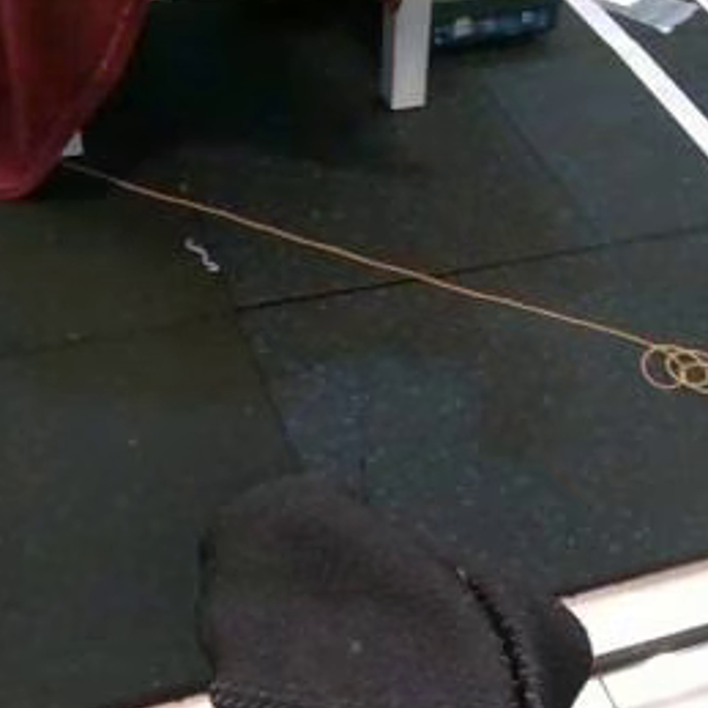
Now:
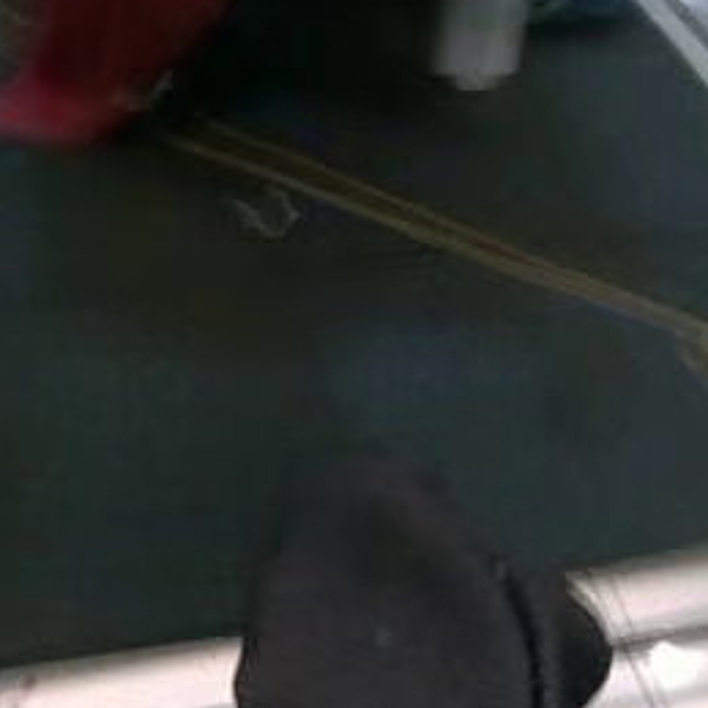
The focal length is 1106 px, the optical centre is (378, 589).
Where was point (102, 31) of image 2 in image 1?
[17, 87]
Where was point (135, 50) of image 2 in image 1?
[52, 104]
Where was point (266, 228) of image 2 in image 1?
[199, 269]
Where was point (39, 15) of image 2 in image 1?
out of view
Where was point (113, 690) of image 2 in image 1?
out of view
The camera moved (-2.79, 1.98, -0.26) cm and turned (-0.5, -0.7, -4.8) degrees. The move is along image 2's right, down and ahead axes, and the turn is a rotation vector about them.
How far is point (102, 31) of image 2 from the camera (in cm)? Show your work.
Match in image 1: (17, 87)
Lens distortion: small
With the camera's turn undone = (17, 87) rotated by (0.5, 0.7, 4.8) degrees = (74, 49)
Disparity in x = 74 - 102 = -28 px
Pixels from centre = 74 - 378 = -304 px
Depth = (focal length * move right - pixels from centre * move ahead) / disparity = (1106 * (-2.79) - (-304) * (-0.26)) / (-28) = (-3085.74 - 79.04) / (-28) = -3164.78 / (-28) = 113.0 cm
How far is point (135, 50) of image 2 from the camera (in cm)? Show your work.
Match in image 1: (52, 104)
Lens distortion: small
With the camera's turn undone = (52, 104) rotated by (0.5, 0.7, 4.8) degrees = (107, 69)
Disparity in x = 107 - 135 = -28 px
Pixels from centre = 107 - 378 = -271 px
Depth = (focal length * move right - pixels from centre * move ahead) / disparity = (1106 * (-2.79) - (-271) * (-0.26)) / (-28) = (-3085.74 - 70.46) / (-28) = -3156.2 / (-28) = 112.7 cm
